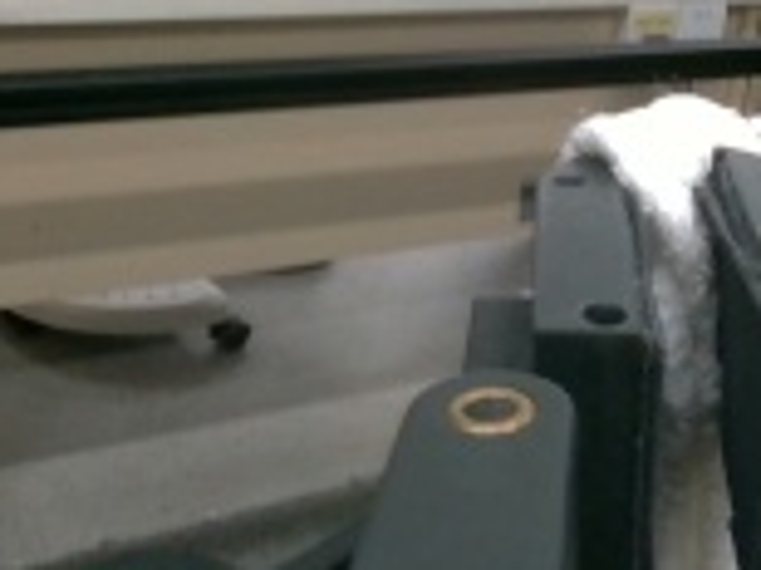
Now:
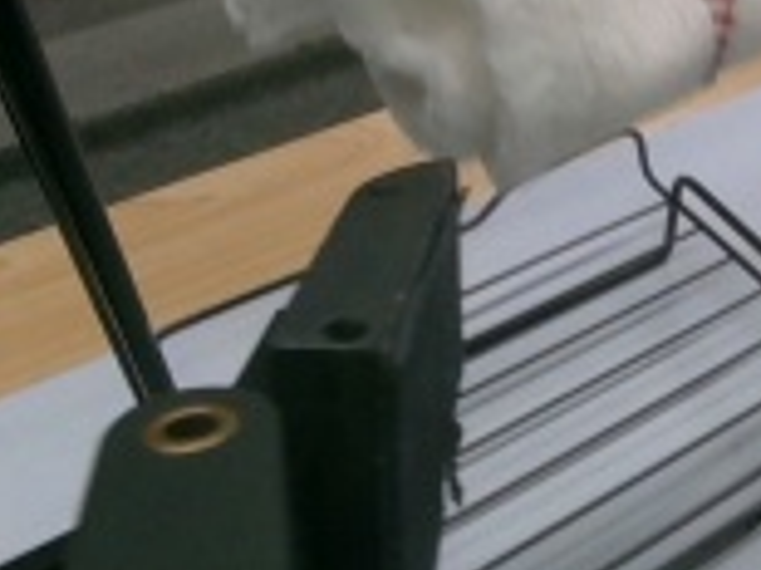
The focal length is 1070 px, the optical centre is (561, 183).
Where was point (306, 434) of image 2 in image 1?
on the gripper
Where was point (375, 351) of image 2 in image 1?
on the gripper
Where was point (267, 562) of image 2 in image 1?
on the gripper
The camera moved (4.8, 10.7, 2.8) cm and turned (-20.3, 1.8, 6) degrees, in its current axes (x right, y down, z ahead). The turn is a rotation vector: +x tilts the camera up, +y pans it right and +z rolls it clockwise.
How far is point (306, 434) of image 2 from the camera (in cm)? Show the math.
Same point in image 1: it moves with the camera, so can't triangulate
Depth ≈ 7.4 cm
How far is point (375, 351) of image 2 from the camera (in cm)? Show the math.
Same point in image 1: it moves with the camera, so can't triangulate
Depth ≈ 7.3 cm
